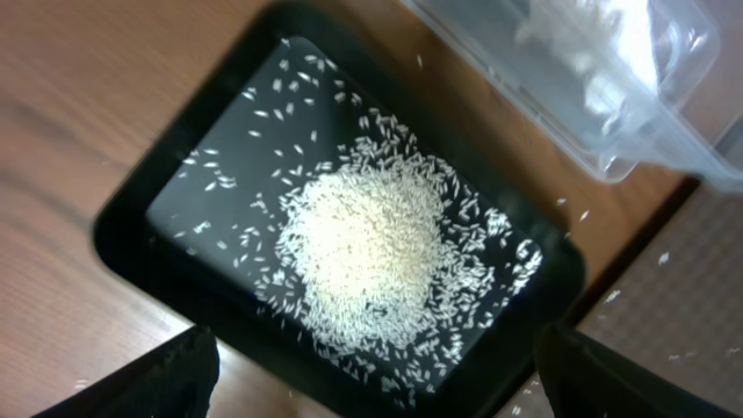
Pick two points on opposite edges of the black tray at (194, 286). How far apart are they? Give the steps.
True size ≈ 20.6 cm
Opposite edges: (258, 361), (448, 128)
Size in the image = √((448 − 258)² + (361 − 128)²) = 301 px
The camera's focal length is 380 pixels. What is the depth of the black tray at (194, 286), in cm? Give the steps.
Distance = focal length × true size / size in the image = 380 × 20.6 / 301 = 26.0 cm
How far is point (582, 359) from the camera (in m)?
0.075
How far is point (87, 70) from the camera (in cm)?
22.6
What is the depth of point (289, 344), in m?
0.273
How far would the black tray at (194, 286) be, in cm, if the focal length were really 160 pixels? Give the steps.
Distance = focal length × true size / size in the image = 160 × 20.6 / 301 = 11.0 cm
